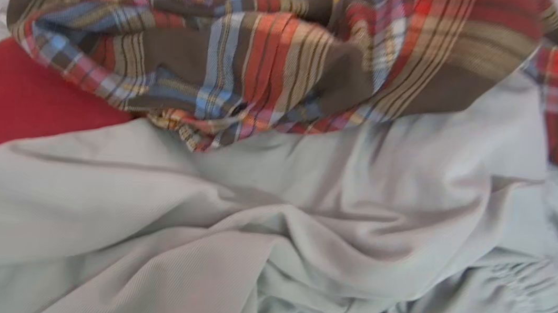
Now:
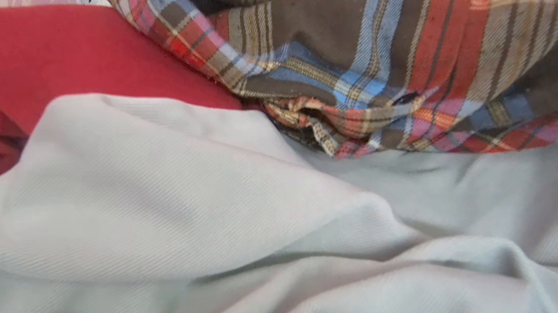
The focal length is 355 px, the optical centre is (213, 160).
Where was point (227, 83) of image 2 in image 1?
[113, 104]
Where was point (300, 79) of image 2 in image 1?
[169, 94]
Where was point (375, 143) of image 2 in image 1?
[216, 143]
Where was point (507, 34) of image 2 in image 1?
[297, 65]
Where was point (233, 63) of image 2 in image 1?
[112, 92]
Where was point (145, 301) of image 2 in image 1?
[55, 271]
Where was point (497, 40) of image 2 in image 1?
[292, 67]
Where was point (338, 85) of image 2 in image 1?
[200, 93]
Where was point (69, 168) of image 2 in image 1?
out of view
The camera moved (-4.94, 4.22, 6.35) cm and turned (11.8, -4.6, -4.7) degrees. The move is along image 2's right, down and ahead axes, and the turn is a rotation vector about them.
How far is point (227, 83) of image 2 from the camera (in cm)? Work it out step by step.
Match in image 1: (113, 104)
Lens distortion: small
With the camera's turn undone = (113, 104) rotated by (-11.8, 4.6, 4.7) degrees = (146, 171)
Disparity in y = 171 − 83 = 88 px
Pixels from centre = 171 − 160 = 11 px
Depth = (focal length × move down − pixels from centre × move ahead) / disparity = (355 × 4.22 − 11 × 6.35) / 88 = (1498.1 − 69.85) / 88 = 1428.25 / 88 = 16.2 cm
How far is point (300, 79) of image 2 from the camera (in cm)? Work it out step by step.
Match in image 1: (169, 94)
Lens distortion: small
With the camera's turn undone = (169, 94) rotated by (-11.8, 4.6, 4.7) degrees = (201, 166)
Disparity in x = 201 − 300 = -99 px
Pixels from centre = 201 − 213 = -12 px
Depth = (focal length × move right − pixels from centre × move ahead) / disparity = (355 × (-4.94) − (-12) × 6.35) / (-99) = (-1753.7 − (-76.2)) / (-99) = -1677.5 / (-99) = 16.9 cm
